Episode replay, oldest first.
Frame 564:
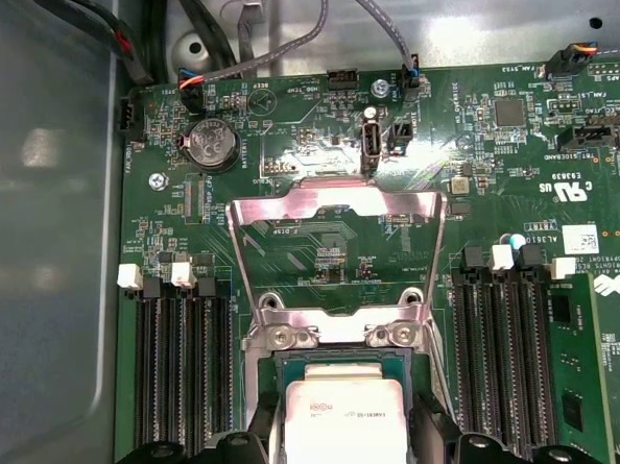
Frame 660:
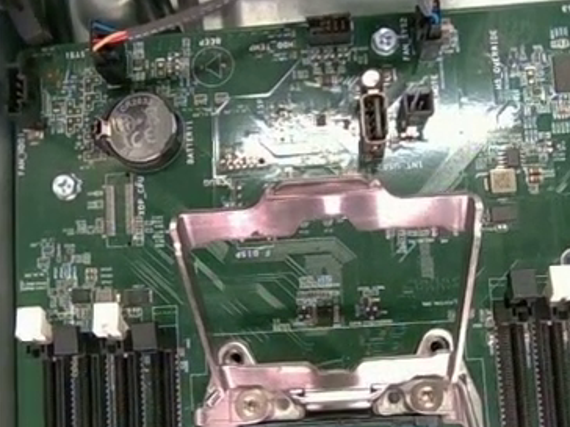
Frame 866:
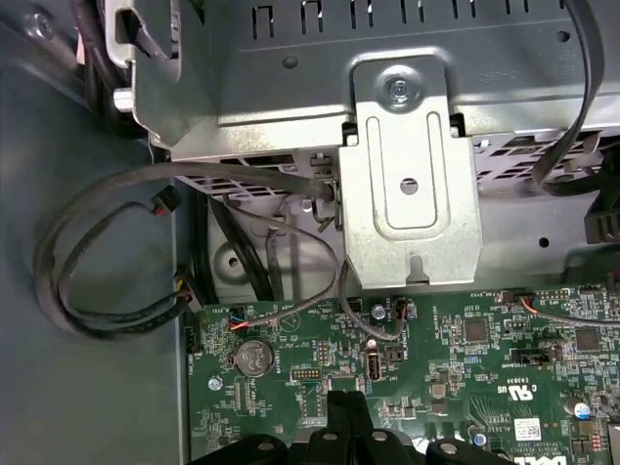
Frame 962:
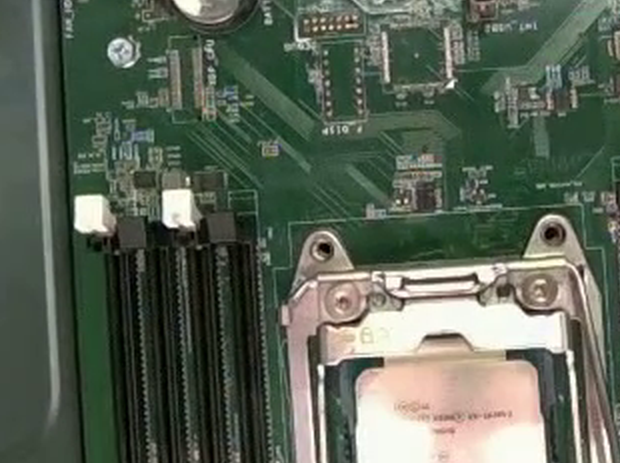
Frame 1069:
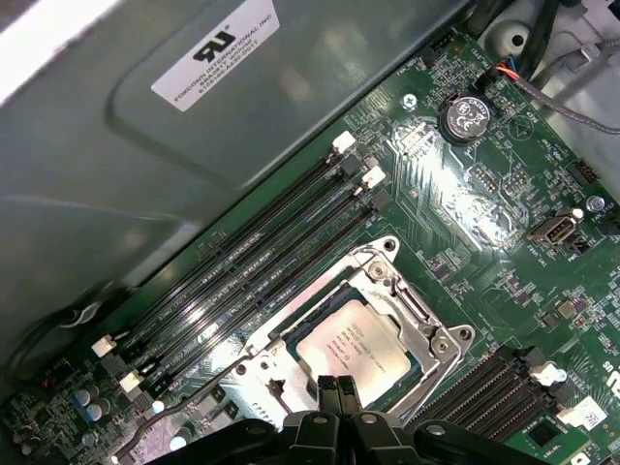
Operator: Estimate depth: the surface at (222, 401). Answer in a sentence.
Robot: The z-distance from the camera to the surface at (222, 401) is 18.6 cm.
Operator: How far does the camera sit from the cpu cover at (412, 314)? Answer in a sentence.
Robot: The cpu cover at (412, 314) sits 17.8 cm from the camera.
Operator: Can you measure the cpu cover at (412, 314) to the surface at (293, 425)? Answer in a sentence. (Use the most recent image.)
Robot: Between the cpu cover at (412, 314) and the surface at (293, 425), the distance is 8.9 cm.
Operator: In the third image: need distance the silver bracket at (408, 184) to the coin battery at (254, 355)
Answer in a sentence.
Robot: The actual distance between the silver bracket at (408, 184) and the coin battery at (254, 355) is close to 12.9 cm.
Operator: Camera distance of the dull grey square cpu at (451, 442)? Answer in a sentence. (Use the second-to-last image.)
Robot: The camera sees the dull grey square cpu at (451, 442) at a depth of 18.3 cm.
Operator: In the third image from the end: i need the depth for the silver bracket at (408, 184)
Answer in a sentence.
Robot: The camera is separated from the silver bracket at (408, 184) by 13.9 cm.
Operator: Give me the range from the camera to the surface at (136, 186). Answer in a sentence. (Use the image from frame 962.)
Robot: The camera sees the surface at (136, 186) at a depth of 20.1 cm.
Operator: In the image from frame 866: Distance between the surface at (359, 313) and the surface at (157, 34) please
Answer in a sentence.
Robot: The surface at (359, 313) and the surface at (157, 34) sit about 16.3 cm from each other.
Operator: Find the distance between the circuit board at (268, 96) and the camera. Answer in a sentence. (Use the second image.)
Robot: The circuit board at (268, 96) appears at a camera distance of 18.2 cm.
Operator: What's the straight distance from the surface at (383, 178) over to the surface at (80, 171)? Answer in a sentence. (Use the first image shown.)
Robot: The direct distance between the surface at (383, 178) and the surface at (80, 171) works out to 11.6 cm.
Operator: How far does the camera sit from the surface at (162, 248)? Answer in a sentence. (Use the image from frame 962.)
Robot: In camera coordinates, the surface at (162, 248) has a depth of 19.4 cm.
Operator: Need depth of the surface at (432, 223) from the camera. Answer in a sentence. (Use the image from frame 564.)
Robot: The surface at (432, 223) appears at a camera distance of 16.4 cm.
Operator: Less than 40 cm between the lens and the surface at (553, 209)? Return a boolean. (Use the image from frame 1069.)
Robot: true
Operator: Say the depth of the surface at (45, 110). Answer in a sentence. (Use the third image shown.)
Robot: The surface at (45, 110) lies at roughly 12.7 cm from the camera.
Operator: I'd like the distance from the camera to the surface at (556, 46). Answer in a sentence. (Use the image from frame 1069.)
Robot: Looking through the camera, the surface at (556, 46) is about 19.9 cm away.
